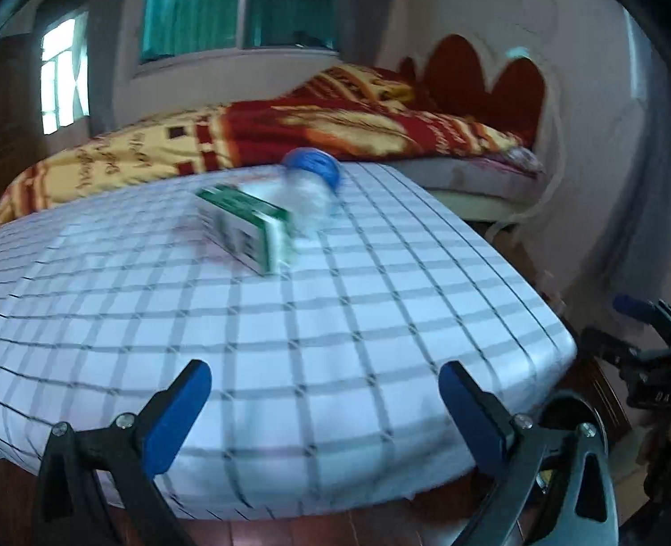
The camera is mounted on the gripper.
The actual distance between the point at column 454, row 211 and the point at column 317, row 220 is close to 671 mm.
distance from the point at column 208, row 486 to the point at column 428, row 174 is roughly 775 mm
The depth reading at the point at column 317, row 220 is 281 mm.
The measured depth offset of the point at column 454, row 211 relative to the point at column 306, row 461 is 678 mm.
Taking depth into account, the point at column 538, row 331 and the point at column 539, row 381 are 51 mm apart.
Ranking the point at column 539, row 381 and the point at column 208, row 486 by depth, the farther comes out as the point at column 539, row 381.
